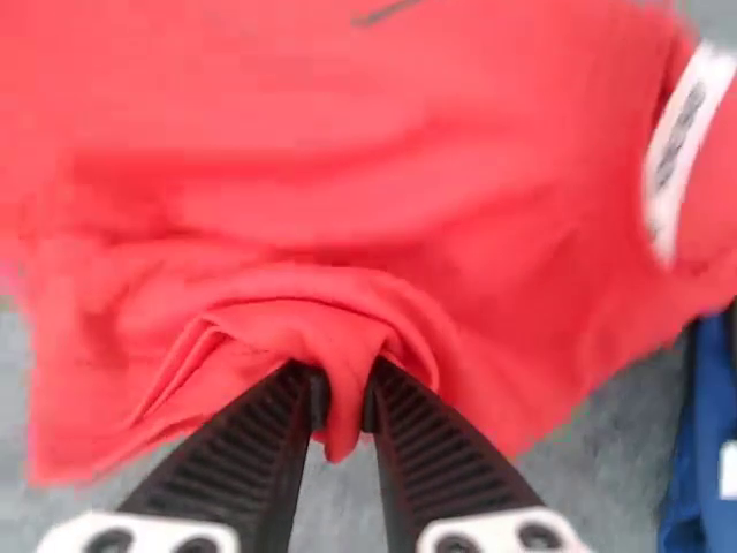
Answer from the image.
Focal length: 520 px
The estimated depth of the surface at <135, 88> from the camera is 5.2 in.
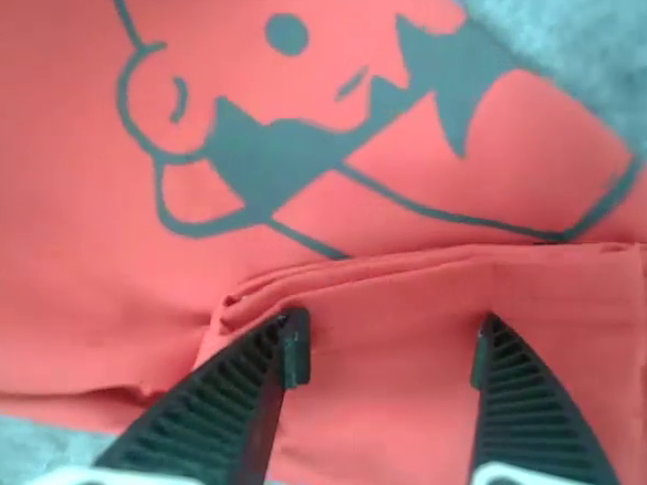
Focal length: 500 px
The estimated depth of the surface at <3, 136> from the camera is 4.9 in.
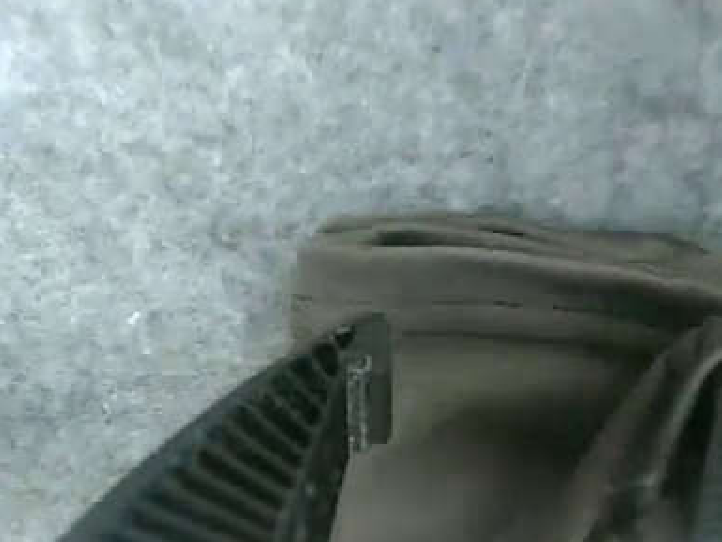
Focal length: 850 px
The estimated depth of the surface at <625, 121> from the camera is 6.2 in.
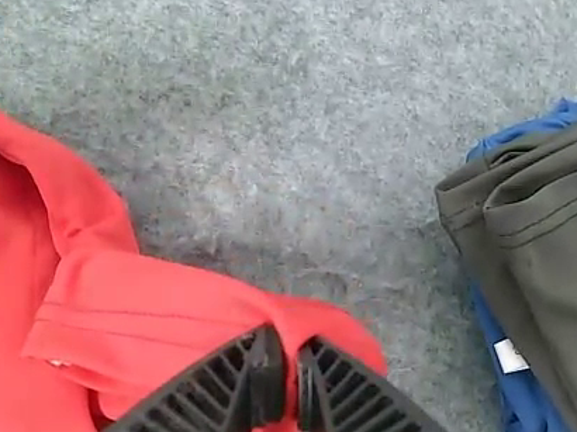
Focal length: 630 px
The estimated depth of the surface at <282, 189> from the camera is 12.2 in.
